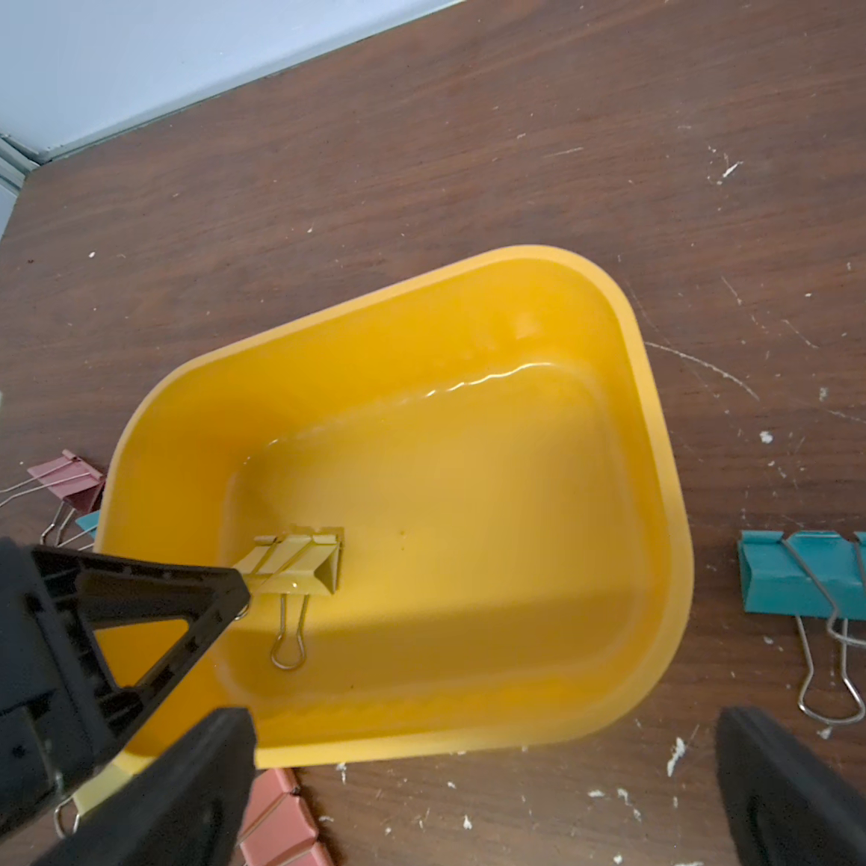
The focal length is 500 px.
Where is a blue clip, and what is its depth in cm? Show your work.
Location: (781, 565)
Edges: (831, 614), (834, 532)
Apparent size = sqrt((834 - 831)^2 + (614 - 532)^2) = 82 px
Real size ≈ 2.9 cm
Distance from the camera = focal length * real size / apparent size = 500 * 2.9 / 82 = 17.7 cm
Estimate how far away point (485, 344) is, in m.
0.247
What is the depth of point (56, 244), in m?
0.503
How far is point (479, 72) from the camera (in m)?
0.363
